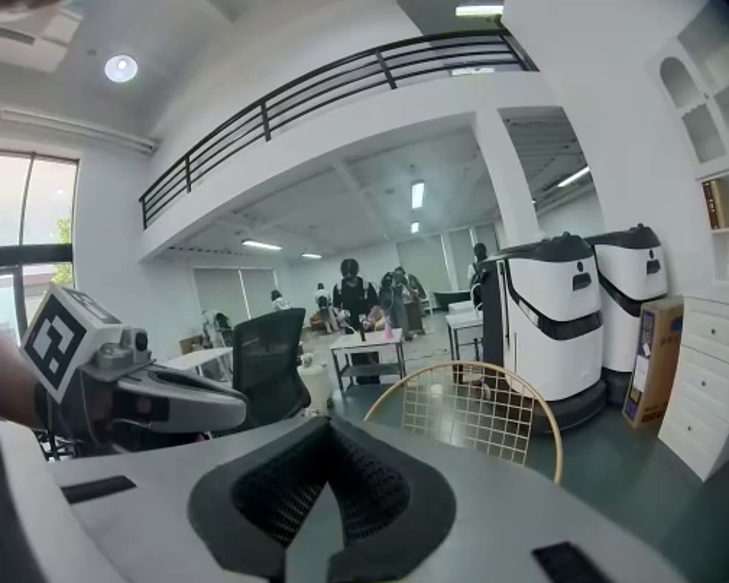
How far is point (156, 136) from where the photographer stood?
96.52 inches

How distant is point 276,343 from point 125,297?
3.942 meters

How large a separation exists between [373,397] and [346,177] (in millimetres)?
2616

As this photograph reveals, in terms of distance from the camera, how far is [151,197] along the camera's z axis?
2731 mm

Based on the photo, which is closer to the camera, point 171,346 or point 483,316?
point 483,316

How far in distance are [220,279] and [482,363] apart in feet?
18.898

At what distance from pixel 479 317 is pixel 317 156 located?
221.4 centimetres

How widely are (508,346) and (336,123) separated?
7.629ft

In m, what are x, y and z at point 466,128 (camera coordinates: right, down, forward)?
(1.263, -1.947, 2.263)

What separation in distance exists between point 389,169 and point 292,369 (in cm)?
307.9

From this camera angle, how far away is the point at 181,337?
342.2 cm

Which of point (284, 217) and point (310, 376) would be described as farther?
point (284, 217)

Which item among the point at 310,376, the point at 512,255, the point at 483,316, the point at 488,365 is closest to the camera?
the point at 488,365

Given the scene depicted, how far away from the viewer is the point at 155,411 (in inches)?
3.92

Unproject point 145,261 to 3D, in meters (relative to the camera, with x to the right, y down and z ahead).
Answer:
(-4.058, -0.686, 2.912)

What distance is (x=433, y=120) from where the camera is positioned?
1.728m

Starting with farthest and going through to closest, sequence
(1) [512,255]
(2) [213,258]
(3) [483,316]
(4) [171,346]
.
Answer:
1. (2) [213,258]
2. (4) [171,346]
3. (3) [483,316]
4. (1) [512,255]

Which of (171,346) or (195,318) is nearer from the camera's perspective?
(171,346)

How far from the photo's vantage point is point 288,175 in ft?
7.124

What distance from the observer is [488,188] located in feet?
13.980

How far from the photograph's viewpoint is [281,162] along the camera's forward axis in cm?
203.5

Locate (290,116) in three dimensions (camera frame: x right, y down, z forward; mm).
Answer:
(-799, -2105, 2155)

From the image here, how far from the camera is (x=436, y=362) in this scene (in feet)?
9.991
